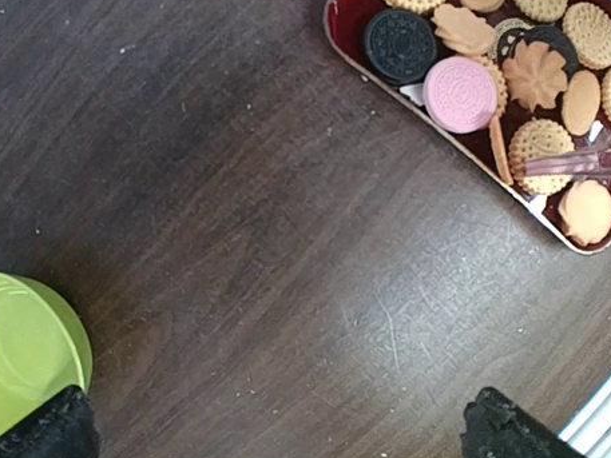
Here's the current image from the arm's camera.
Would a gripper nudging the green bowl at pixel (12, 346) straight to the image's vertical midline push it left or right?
right

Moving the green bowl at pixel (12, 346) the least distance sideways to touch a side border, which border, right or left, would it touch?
left

